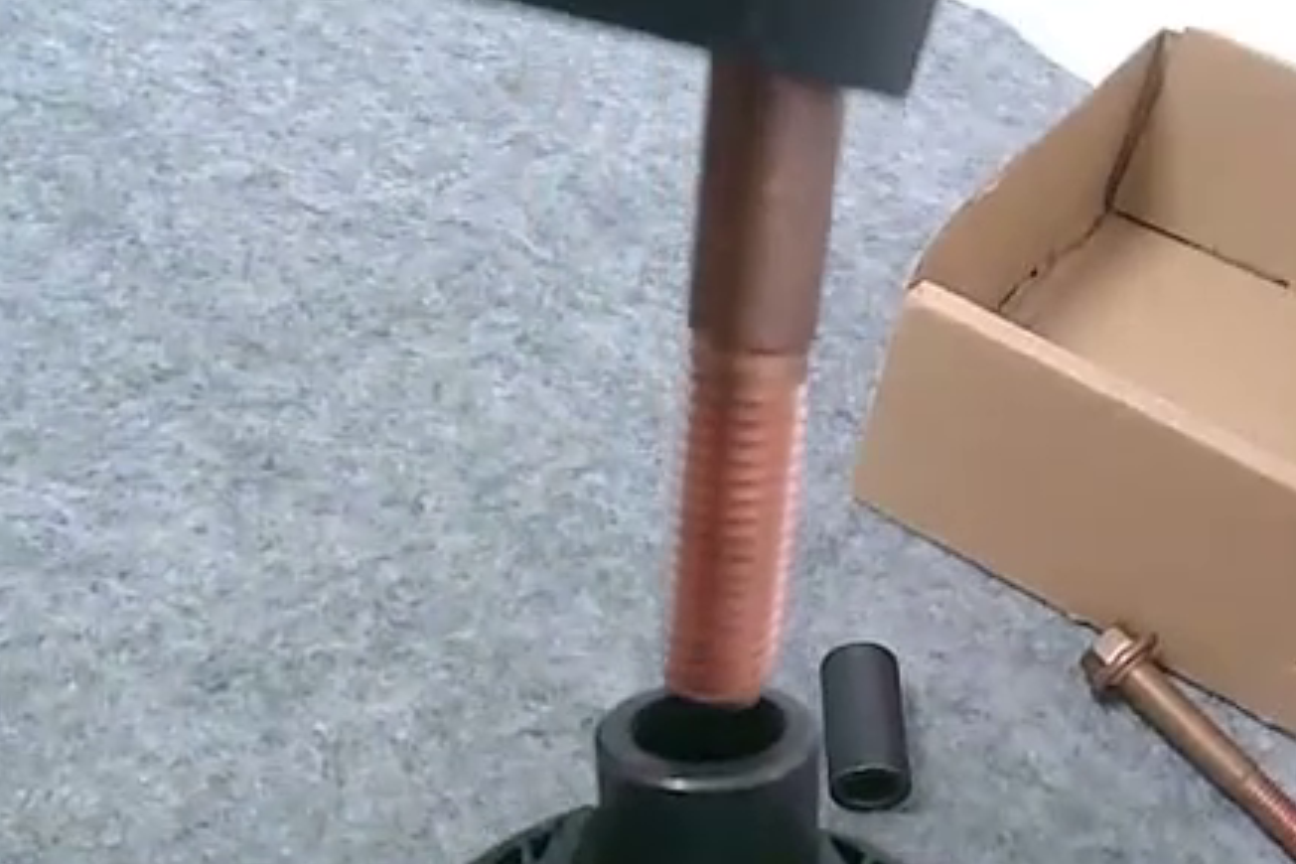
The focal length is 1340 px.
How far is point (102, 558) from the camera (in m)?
0.299
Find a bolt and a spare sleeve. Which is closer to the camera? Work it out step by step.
Bolt: at (737, 496), depth ≈ 10.8 cm
Spare sleeve: at (871, 725), depth ≈ 28.6 cm
Compare the depths: 10.8 < 28.6
Answer: bolt
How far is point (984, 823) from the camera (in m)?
0.295
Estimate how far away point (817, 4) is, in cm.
9.2
